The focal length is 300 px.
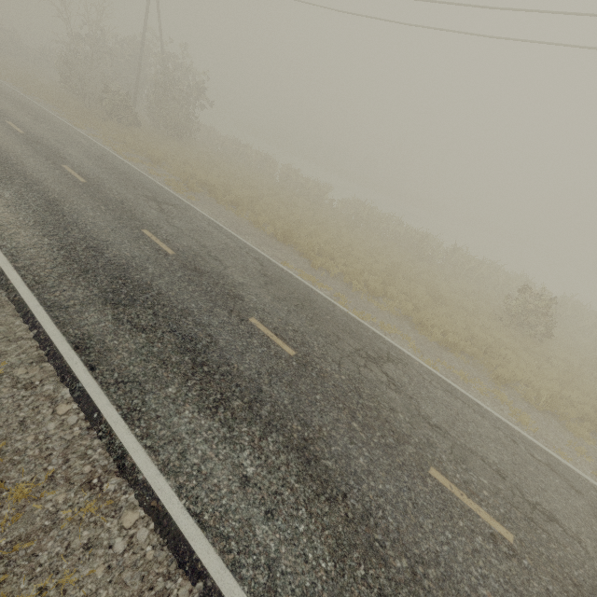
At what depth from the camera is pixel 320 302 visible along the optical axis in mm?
9820

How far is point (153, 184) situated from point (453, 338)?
14.6m

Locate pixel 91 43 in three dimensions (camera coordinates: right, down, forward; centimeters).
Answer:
(-1535, -1895, 2217)

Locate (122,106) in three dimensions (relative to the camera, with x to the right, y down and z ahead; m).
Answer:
(-13.66, -14.89, 23.19)

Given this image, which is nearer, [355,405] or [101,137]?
[355,405]

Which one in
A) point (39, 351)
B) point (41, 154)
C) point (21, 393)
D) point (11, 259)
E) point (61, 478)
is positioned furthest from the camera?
point (41, 154)

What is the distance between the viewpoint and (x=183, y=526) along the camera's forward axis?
371 cm

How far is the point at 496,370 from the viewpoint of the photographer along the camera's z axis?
9961 millimetres

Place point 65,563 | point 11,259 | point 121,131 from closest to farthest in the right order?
point 65,563 → point 11,259 → point 121,131

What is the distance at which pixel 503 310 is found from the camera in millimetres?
16109

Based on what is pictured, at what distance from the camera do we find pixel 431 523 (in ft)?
15.4

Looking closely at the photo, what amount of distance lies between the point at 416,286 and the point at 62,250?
14002mm

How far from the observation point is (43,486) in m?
3.69

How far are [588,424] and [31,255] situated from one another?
1590 cm

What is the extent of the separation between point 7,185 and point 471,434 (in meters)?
14.7

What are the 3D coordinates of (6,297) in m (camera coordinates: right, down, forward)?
(-5.74, -0.03, 5.86)

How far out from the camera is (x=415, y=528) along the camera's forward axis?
4559 mm

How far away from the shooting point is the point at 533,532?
205 inches

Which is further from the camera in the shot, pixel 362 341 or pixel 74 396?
pixel 362 341

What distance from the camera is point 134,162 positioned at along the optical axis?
16.7 m

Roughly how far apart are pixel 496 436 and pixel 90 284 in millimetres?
10115

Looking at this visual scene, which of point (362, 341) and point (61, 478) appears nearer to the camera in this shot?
point (61, 478)
